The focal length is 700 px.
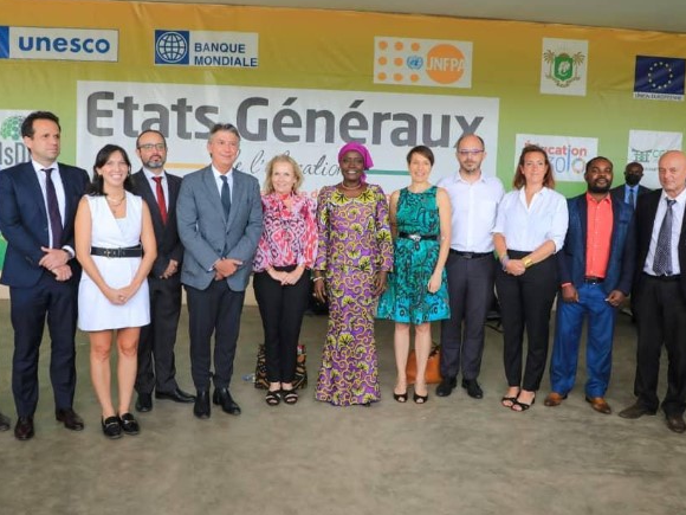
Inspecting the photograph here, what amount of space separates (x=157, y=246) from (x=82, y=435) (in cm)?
107

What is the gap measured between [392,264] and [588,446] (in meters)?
1.42

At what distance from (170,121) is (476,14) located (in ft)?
10.6

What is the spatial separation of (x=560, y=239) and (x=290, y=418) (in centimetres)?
184

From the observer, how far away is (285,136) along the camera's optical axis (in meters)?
7.07

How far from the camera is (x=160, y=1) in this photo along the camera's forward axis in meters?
6.78

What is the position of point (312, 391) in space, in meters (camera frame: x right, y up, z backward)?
(-0.19, -0.85, -4.41)

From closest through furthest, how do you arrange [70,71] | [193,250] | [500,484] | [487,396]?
[500,484], [193,250], [487,396], [70,71]

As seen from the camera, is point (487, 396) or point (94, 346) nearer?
point (94, 346)

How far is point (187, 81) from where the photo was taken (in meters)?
6.93

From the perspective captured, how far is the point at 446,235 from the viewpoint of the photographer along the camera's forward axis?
4.03m

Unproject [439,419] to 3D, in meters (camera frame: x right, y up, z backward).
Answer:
(0.55, -0.92, -3.95)

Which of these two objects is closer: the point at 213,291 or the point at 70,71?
the point at 213,291

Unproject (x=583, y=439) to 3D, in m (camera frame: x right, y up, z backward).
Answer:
(1.28, -0.97, -3.69)

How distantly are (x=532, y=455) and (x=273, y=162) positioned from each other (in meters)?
2.08

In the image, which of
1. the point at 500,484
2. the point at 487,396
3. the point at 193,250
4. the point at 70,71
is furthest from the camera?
the point at 70,71

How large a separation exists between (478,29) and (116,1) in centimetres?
359

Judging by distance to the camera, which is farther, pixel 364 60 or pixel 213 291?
pixel 364 60

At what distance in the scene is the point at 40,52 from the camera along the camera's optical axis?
6.82m

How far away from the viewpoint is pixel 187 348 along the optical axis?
5523mm

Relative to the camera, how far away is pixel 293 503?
2906 millimetres

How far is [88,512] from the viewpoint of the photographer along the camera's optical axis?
9.16 feet

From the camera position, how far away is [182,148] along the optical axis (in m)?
7.03
